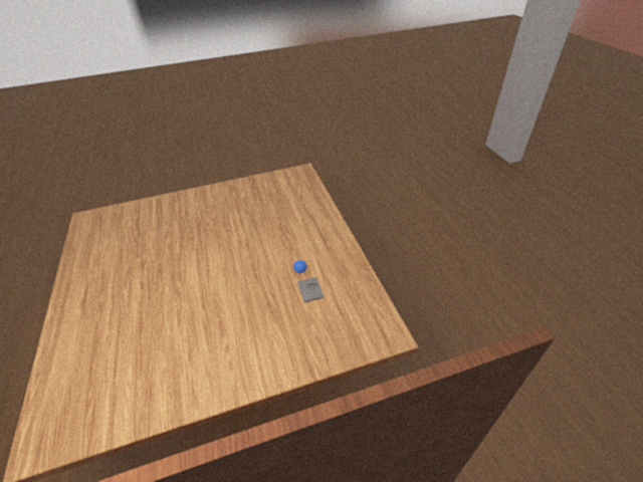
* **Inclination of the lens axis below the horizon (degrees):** 43
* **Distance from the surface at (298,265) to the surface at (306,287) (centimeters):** 7
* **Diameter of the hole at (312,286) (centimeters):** 3
